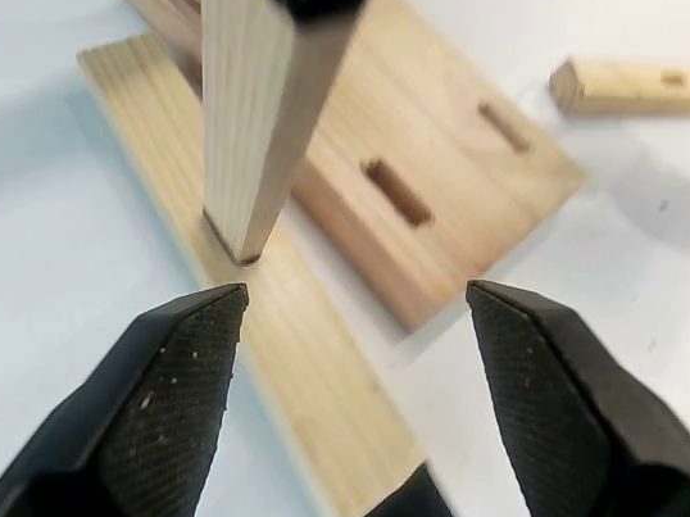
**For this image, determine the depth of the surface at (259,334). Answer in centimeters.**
about 14.0 cm

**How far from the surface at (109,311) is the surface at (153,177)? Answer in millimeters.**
about 57 mm

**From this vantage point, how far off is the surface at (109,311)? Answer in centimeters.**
about 14.0 cm

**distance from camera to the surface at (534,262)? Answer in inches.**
about 8.5 in

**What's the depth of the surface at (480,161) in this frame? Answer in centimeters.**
about 20.3 cm

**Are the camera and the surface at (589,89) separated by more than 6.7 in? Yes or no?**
yes

